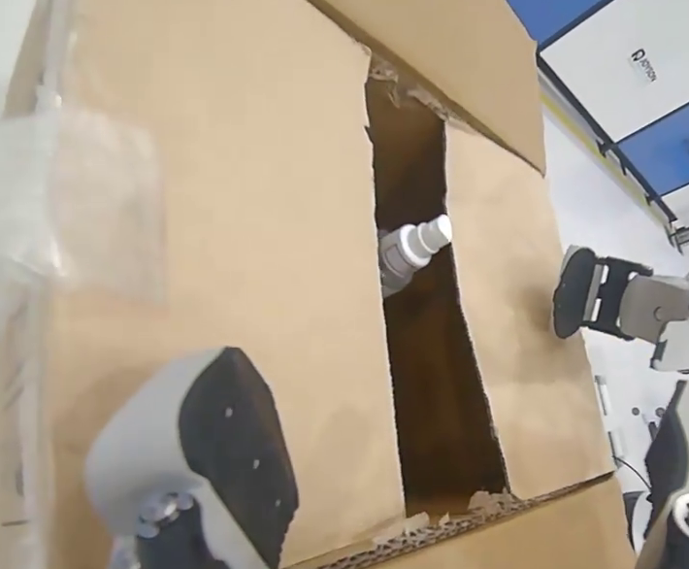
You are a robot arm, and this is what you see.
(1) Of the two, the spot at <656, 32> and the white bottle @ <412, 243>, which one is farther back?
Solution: The spot at <656, 32>.
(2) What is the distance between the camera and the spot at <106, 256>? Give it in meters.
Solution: 0.129 meters.
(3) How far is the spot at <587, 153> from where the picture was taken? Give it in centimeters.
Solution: 349.3 centimeters.
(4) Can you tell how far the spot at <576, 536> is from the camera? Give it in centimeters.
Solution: 22.0 centimeters.
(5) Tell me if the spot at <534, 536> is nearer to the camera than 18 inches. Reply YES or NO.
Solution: YES.
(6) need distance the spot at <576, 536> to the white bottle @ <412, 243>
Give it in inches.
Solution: 7.5 inches.
